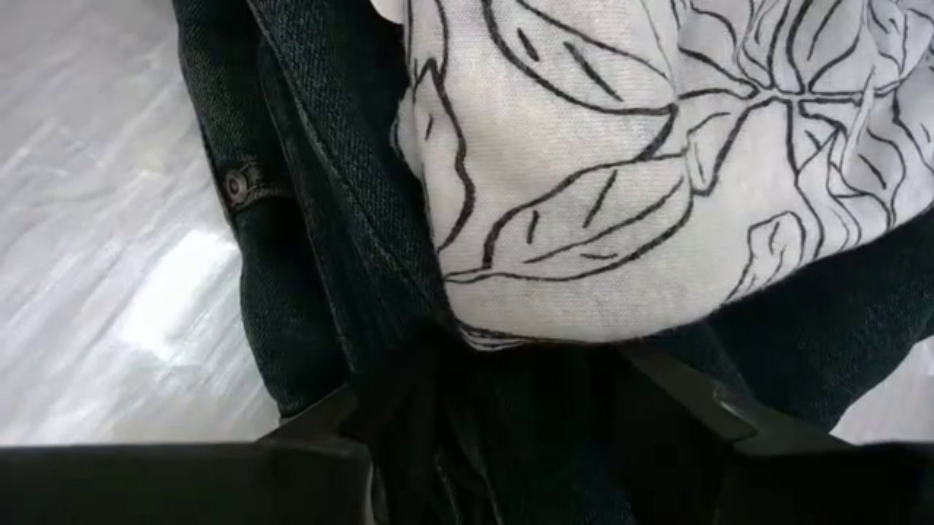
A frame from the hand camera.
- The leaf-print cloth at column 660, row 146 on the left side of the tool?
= no
